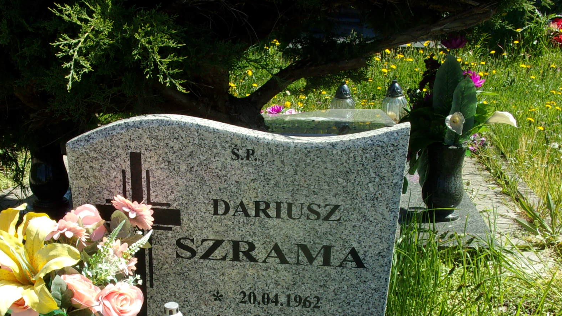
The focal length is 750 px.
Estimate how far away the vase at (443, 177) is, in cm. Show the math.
Edges: (447, 145), (436, 221)
True size ~ 24.1 cm
Apparent size = sqrt((447 - 436)**2 + (221 - 145)**2) = 77 px
Distance = focal length * true size / apparent size = 750 * 24.1 / 77 = 234.7 cm
